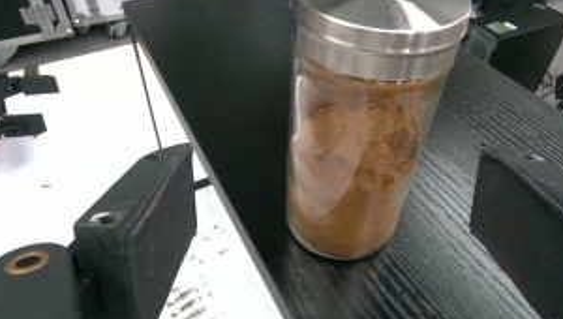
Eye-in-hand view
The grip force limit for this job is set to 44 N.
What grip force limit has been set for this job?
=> The grip force limit is set to 44 N.
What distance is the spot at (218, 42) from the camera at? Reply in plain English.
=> About 282 millimeters from the camera.
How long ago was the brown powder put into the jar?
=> I can't tell from a photo when the powder was put into the jar.
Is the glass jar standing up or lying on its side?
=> Standing upright
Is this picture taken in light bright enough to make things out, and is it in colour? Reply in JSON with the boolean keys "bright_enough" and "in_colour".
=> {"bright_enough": true, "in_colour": true}
